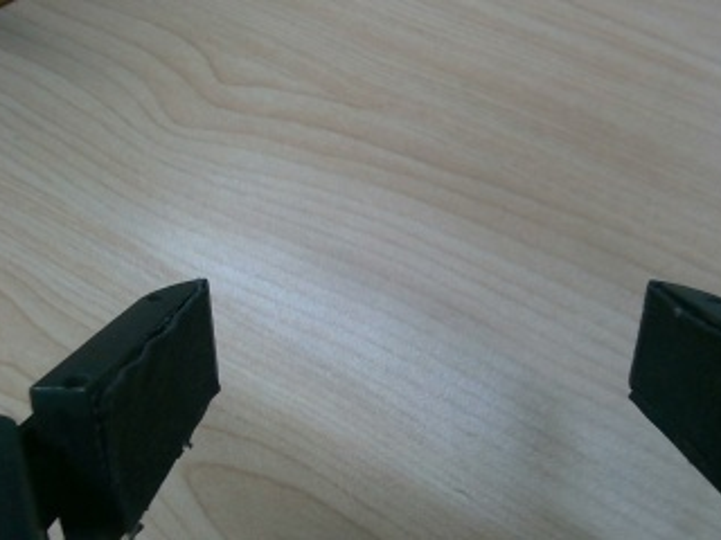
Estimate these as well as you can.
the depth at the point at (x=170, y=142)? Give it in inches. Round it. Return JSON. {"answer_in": 7}
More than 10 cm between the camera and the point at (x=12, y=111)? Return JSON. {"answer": true}
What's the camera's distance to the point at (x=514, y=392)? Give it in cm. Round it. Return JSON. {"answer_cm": 14}
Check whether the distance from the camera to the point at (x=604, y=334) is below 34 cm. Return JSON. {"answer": true}
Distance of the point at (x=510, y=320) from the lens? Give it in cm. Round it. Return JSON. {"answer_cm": 15}
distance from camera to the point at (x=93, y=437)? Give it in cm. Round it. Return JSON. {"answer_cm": 6}
